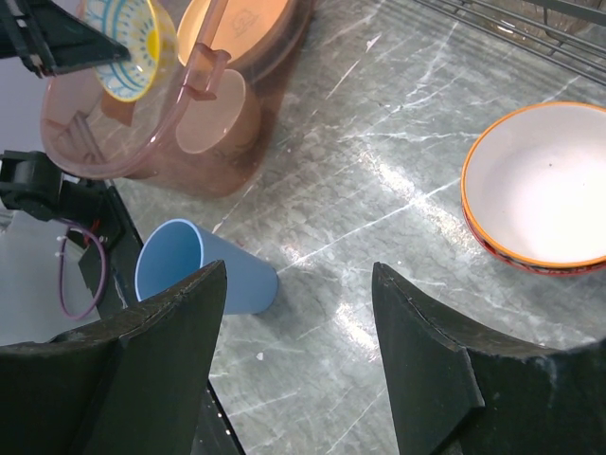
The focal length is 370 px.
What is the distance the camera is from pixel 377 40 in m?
0.443

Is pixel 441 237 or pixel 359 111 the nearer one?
pixel 441 237

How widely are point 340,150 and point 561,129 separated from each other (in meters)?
0.221

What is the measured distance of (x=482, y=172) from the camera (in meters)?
0.266

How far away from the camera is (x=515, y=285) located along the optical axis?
300 millimetres

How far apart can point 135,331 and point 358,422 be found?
307 mm

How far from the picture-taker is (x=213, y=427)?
40.6 centimetres

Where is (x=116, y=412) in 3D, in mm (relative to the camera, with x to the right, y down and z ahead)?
(-35, 34, 68)

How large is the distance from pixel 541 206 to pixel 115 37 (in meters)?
0.457

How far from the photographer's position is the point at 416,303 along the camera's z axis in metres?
0.098

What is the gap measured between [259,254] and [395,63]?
0.268 m

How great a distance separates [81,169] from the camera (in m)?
0.397

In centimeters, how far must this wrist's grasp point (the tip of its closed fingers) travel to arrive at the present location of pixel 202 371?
5.1

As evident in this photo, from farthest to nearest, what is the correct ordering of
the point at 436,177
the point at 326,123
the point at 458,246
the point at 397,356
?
the point at 326,123 → the point at 436,177 → the point at 458,246 → the point at 397,356

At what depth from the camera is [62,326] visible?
1.996ft

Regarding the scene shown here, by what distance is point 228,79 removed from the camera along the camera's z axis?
45.5cm

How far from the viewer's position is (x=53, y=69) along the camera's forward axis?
0.375 metres

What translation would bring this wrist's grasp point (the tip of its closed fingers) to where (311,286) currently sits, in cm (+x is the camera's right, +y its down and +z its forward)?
(0.7, 4.6, 24.6)

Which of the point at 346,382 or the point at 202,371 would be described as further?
the point at 346,382

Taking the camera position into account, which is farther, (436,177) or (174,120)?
(436,177)

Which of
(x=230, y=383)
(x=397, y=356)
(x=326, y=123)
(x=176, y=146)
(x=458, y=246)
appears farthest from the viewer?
(x=326, y=123)

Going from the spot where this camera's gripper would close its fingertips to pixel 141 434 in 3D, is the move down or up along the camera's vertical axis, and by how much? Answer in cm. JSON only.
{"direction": "down", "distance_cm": 2.6}

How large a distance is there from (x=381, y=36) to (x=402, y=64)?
0.057m

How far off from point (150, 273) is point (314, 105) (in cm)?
27.4

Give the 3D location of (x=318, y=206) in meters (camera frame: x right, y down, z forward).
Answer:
(0.010, -0.022, 0.419)

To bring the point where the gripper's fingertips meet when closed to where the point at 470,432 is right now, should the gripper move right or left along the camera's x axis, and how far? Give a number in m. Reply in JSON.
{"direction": "right", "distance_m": 0.032}

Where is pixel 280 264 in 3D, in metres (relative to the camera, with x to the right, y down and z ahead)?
(-0.033, 0.045, 0.424)
